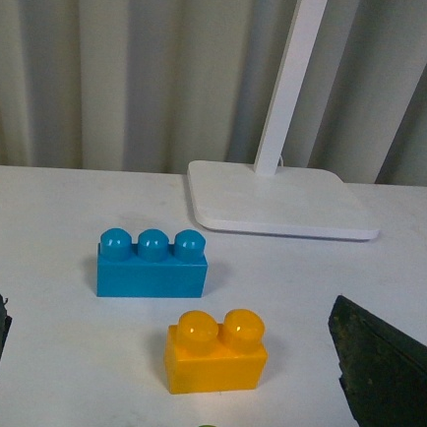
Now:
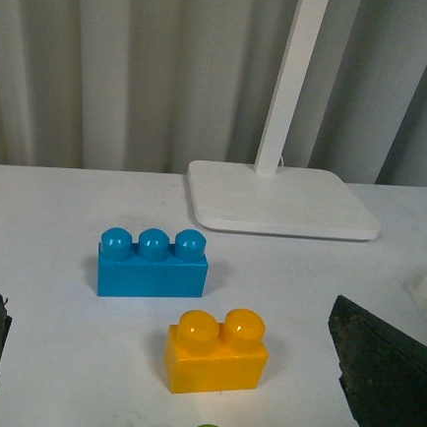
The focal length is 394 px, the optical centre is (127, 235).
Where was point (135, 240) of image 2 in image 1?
[134, 241]
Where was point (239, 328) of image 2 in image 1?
[238, 328]
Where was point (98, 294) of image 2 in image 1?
[98, 295]
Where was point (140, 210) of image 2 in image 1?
[139, 210]
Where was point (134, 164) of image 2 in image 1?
[133, 165]
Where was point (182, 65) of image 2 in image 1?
[181, 65]
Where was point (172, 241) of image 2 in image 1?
[172, 241]
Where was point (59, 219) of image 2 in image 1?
[58, 220]
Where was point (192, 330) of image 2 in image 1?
[191, 330]
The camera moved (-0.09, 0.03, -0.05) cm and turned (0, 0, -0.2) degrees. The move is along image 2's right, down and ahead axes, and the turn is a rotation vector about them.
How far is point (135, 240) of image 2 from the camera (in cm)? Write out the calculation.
Match in image 1: (134, 241)
Lens distortion: small
With the camera's turn undone = (134, 241) rotated by (0, 0, 0.2) degrees = (134, 241)
Shift in x = 134 - 135 = -1 px, too small to triangulate
Depth by eye ≈ 43.2 cm
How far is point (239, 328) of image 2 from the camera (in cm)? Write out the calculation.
Match in image 1: (238, 328)
Lens distortion: small
With the camera's turn undone = (238, 328) rotated by (0, 0, 0.2) degrees = (238, 328)
Shift in x = 238 - 239 = -1 px, too small to triangulate
Depth by eye ≈ 25.5 cm
